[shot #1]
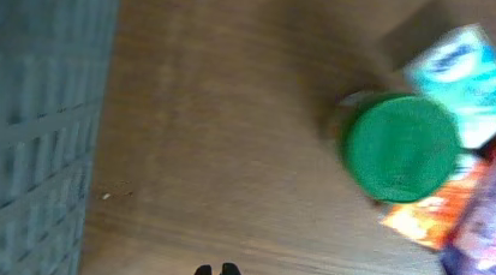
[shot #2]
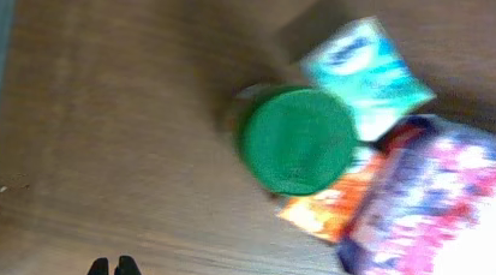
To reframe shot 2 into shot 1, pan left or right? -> Left
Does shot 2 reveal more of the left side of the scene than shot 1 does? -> No
